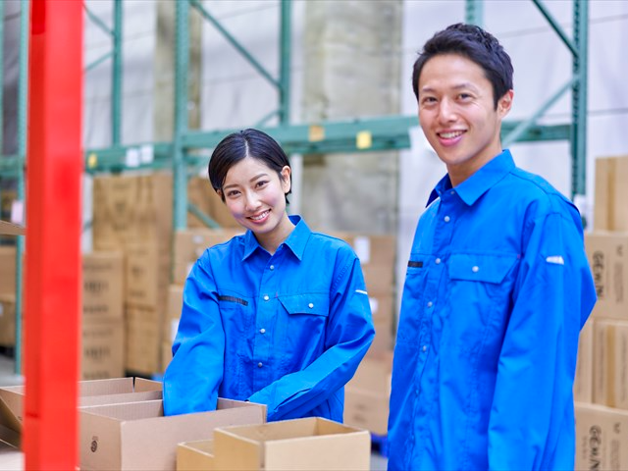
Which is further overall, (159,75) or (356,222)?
(159,75)

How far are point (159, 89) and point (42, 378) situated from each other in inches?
265

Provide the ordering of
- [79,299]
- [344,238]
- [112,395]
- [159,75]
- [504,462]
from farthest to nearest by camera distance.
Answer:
[159,75]
[344,238]
[112,395]
[504,462]
[79,299]

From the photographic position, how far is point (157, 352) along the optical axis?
22.1 feet

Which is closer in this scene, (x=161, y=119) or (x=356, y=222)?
(x=356, y=222)

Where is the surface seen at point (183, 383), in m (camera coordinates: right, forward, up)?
(-0.29, 1.93, -0.33)

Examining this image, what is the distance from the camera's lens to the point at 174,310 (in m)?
5.66

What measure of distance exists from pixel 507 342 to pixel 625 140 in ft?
11.5

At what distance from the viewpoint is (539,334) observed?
4.94ft

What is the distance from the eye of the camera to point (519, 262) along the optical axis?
1.58 m

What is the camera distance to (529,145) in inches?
205

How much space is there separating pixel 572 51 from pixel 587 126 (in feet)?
1.49

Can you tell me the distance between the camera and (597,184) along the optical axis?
3.88 meters

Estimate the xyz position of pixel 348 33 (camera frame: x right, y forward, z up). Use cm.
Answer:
(24, 592, 139)

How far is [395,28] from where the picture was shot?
6.06 metres

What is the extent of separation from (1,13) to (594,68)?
5.88 m

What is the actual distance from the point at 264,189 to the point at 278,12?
496 cm

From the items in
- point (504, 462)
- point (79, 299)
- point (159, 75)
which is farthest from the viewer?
point (159, 75)

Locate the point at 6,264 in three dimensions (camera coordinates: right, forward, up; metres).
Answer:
(-2.96, 8.27, -0.28)

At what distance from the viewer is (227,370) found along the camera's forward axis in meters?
2.14

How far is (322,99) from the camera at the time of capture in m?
5.89

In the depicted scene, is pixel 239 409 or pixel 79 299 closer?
pixel 79 299

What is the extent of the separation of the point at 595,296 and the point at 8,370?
22.5 ft
